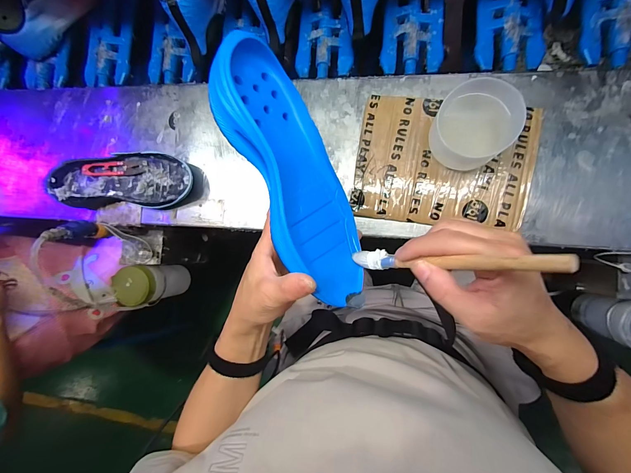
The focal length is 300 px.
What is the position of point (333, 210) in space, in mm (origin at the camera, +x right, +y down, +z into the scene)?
(19, -28, 321)

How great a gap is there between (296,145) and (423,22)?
14.07 inches

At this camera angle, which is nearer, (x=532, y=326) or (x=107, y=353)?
(x=532, y=326)

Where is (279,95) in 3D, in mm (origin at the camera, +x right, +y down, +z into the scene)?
(-36, -140, 297)

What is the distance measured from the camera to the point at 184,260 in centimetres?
63.6

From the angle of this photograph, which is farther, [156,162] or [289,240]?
[156,162]

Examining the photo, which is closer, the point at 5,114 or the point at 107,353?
the point at 5,114

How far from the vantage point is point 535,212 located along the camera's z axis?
40.4cm

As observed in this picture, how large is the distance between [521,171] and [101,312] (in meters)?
0.903

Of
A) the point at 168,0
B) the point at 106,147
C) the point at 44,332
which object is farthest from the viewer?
the point at 44,332

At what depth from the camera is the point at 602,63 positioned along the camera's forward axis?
17.18 inches

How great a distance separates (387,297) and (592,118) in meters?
0.395

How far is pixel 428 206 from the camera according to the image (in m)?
0.415

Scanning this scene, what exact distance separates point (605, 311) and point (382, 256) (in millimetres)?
450

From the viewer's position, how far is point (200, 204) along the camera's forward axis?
491mm

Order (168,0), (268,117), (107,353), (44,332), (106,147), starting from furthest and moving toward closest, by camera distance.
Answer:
(107,353) → (44,332) → (106,147) → (168,0) → (268,117)

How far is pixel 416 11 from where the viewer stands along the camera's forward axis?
1.547 feet

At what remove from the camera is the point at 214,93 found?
26.4 centimetres

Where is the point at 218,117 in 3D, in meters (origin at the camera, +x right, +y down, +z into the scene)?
(-0.088, -0.108, 0.270)

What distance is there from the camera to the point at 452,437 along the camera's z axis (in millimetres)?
215

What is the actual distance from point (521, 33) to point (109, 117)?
685 mm

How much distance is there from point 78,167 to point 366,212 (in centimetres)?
48.4

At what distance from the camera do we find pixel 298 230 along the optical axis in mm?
282
